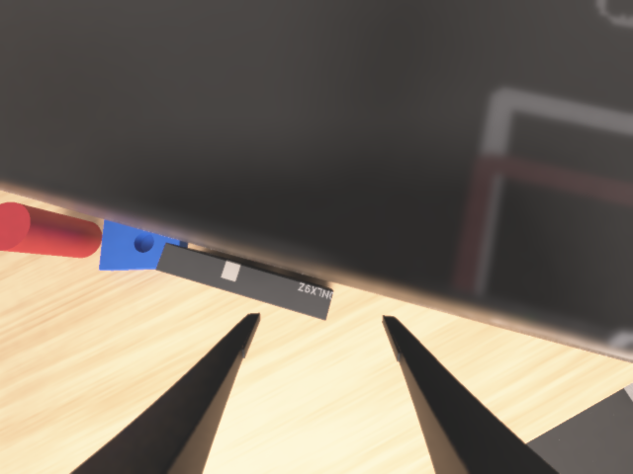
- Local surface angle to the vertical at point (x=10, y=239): 90 degrees
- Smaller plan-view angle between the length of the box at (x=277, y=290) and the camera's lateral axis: 16 degrees
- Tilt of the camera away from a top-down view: 10 degrees
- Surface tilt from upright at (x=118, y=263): 90 degrees
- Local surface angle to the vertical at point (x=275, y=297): 90 degrees
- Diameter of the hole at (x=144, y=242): 1.6 cm
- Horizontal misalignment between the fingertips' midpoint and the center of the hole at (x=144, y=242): 15.2 cm
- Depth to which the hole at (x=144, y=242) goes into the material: 0.8 cm
